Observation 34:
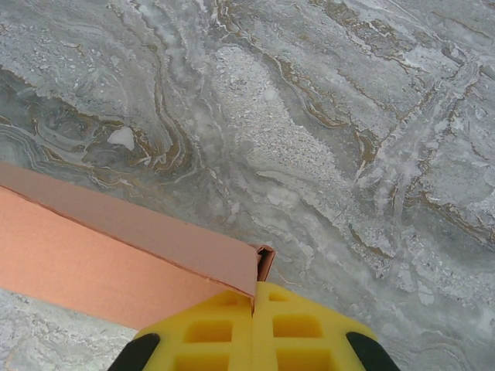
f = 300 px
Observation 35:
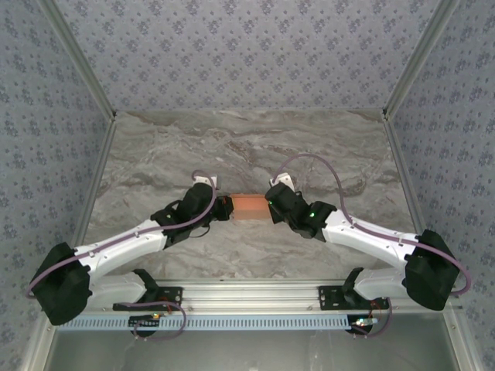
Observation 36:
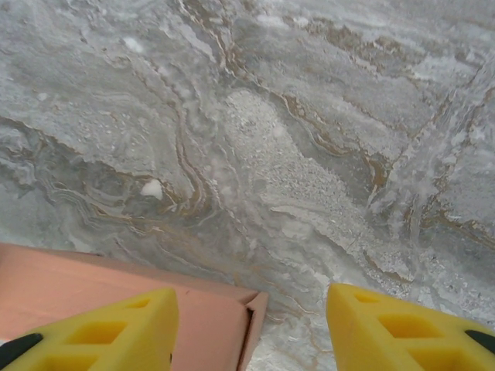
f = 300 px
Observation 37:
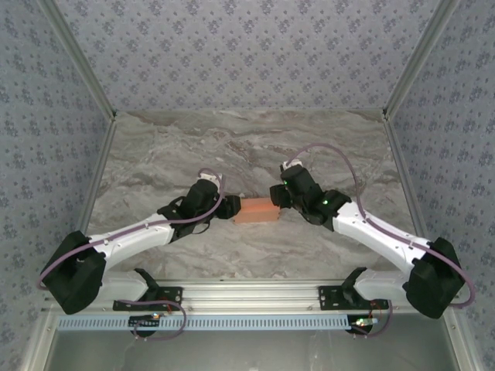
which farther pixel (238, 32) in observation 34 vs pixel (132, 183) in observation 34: pixel (238, 32) in observation 34
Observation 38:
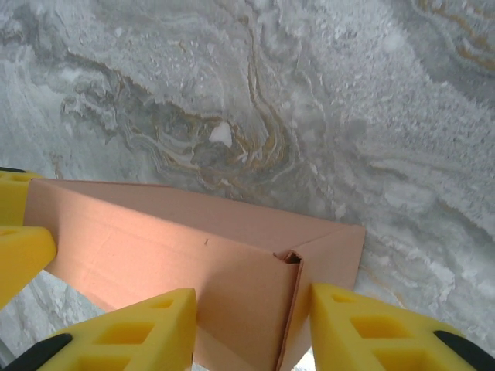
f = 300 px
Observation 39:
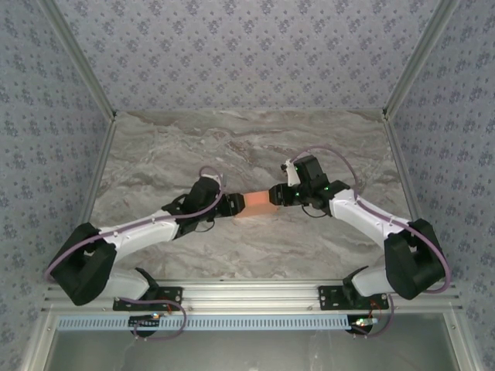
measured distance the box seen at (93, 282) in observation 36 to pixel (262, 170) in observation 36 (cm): 16
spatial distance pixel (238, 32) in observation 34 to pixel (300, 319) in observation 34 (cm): 27
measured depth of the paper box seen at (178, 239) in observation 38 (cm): 10
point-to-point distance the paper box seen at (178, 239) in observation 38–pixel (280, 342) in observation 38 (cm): 5
